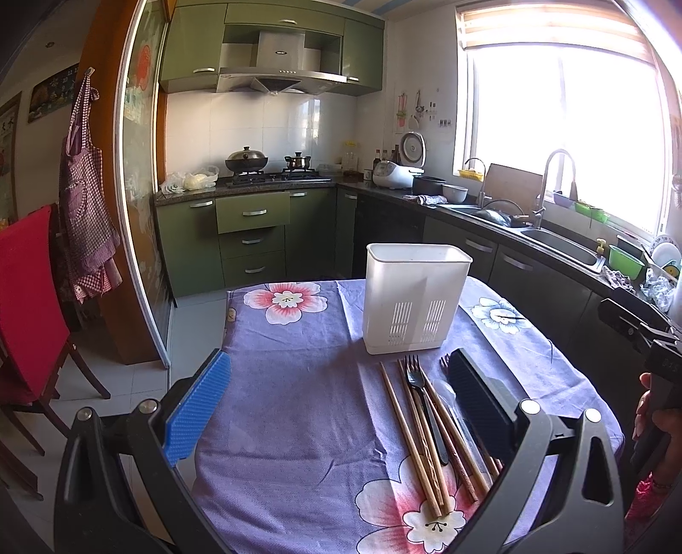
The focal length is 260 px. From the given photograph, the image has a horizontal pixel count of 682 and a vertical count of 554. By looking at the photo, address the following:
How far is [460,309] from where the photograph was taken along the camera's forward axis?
1.651ft

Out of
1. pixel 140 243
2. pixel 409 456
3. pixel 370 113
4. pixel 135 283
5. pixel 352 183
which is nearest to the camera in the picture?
pixel 409 456

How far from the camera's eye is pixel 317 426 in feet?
0.885

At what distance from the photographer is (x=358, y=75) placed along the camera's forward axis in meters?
1.639

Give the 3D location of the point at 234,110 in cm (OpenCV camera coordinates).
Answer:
(-84.9, -136.9, 168.8)

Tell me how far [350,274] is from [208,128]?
164.4cm

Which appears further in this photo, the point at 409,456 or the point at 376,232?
the point at 376,232

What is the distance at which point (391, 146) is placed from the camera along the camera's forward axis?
6.288 feet

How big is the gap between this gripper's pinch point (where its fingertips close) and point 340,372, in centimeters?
24.0

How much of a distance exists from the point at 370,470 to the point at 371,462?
0.010m

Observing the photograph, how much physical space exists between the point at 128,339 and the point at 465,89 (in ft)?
8.378

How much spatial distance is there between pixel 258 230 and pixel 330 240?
22.47 inches

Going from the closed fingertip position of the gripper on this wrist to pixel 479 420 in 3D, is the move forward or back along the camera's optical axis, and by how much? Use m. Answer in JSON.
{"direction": "back", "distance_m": 0.057}

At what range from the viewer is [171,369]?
1140mm

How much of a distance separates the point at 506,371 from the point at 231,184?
1829mm

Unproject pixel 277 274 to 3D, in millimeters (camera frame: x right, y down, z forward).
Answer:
(-456, -36, 1925)

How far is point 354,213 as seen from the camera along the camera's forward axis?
1.702 meters

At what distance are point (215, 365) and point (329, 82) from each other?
83.42 inches

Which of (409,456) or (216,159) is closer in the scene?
(409,456)

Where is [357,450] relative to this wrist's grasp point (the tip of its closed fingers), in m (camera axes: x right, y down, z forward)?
(0.020, 0.151, 0.111)

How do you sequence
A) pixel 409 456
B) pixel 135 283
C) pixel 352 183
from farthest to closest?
pixel 352 183, pixel 135 283, pixel 409 456

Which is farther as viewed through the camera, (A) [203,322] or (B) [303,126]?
(B) [303,126]

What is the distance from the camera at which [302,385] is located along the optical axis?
327mm

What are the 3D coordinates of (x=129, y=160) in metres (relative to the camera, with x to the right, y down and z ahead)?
(-0.997, -0.568, 0.855)

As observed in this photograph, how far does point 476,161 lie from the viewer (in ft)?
4.792

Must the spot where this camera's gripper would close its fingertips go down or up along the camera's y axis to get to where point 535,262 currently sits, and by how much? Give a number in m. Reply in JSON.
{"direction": "up", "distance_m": 0.089}

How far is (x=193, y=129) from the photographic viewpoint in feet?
5.242
